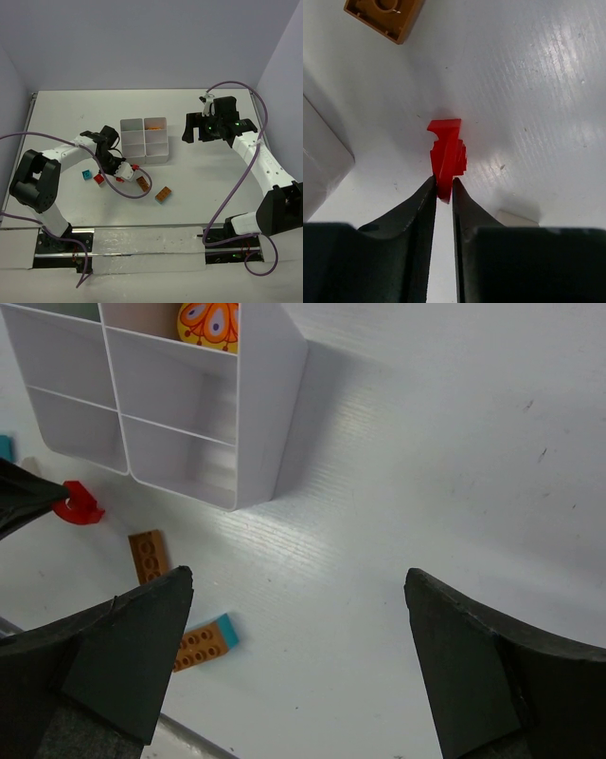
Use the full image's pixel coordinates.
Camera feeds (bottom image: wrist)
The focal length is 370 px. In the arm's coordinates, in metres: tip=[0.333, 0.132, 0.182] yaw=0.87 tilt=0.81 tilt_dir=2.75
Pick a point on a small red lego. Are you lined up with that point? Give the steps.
Small red lego: at (78, 504)
Where the gripper would land if lowered straight down: (369, 529)
Error right in the picture ≈ -0.300 m
Error up in the picture ≈ 0.018 m
Picture right, in the arm's axes = (cos(yaw), sin(yaw)) = (cos(0.87), sin(0.87)) = (0.645, 0.764)
Picture up, in the arm's axes = (-sin(yaw), cos(yaw)) = (-0.764, 0.645)
Move = error right * picture right + error up * picture up = -0.300 * (0.645, 0.764) + 0.018 * (-0.764, 0.645) = (-0.207, -0.218) m
Target = tip + move = (0.333, 0.132) + (-0.207, -0.218) = (0.126, -0.086) m
Length of the move = sqrt((-0.207)^2 + (-0.218)^2) = 0.301 m
Lined up (within 0.02 m)? 0.301 >= 0.02, so no
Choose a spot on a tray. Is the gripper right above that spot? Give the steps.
Tray: at (270, 417)
Where the gripper would land if lowered straight down: (369, 529)
Error right in the picture ≈ -0.065 m
Error up in the picture ≈ 0.085 m
Picture right, in the arm's axes = (cos(yaw), sin(yaw)) = (cos(0.87), sin(0.87)) = (0.645, 0.764)
Picture up, in the arm's axes = (-sin(yaw), cos(yaw)) = (-0.764, 0.645)
Move = error right * picture right + error up * picture up = -0.065 * (0.645, 0.764) + 0.085 * (-0.764, 0.645) = (-0.107, 0.005) m
Target = tip + move = (0.333, 0.132) + (-0.107, 0.005) = (0.226, 0.137) m
Length of the move = sqrt((-0.107)^2 + 0.005^2) = 0.107 m
Lined up (within 0.02 m)? 0.107 >= 0.02, so no
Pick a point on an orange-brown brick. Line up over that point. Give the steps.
Orange-brown brick: at (149, 556)
Where the gripper would land if lowered straight down: (369, 529)
Error right in the picture ≈ -0.221 m
Error up in the picture ≈ -0.034 m
Picture right, in the arm's axes = (cos(yaw), sin(yaw)) = (cos(0.87), sin(0.87)) = (0.645, 0.764)
Picture up, in the arm's axes = (-sin(yaw), cos(yaw)) = (-0.764, 0.645)
Move = error right * picture right + error up * picture up = -0.221 * (0.645, 0.764) + (-0.034) * (-0.764, 0.645) = (-0.117, -0.191) m
Target = tip + move = (0.333, 0.132) + (-0.117, -0.191) = (0.216, -0.059) m
Length of the move = sqrt((-0.117)^2 + (-0.191)^2) = 0.224 m
Lined up already (within 0.02 m)? 0.224 >= 0.02, so no
